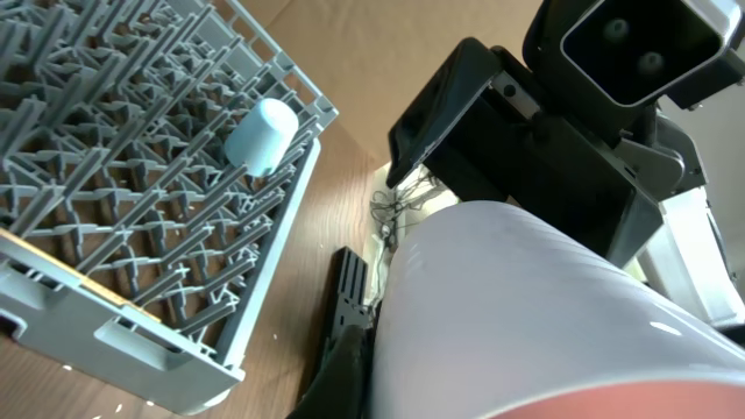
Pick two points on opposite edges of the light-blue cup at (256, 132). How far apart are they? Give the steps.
Physical size ≈ 6.6 cm
Opposite edges: (241, 119), (283, 155)
Size in the image = sqrt((283 - 241)^2 + (155 - 119)^2) = 55 px
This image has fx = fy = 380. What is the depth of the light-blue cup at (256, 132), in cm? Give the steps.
Distance = focal length * physical size / size in the image = 380 * 6.6 / 55 = 45.6 cm
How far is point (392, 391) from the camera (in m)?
0.061
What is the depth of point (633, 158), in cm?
20.4
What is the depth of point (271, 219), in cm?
54.1
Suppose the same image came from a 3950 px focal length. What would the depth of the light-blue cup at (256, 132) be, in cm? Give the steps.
Distance = focal length * physical size / size in the image = 3950 * 6.6 / 55 = 474.0 cm
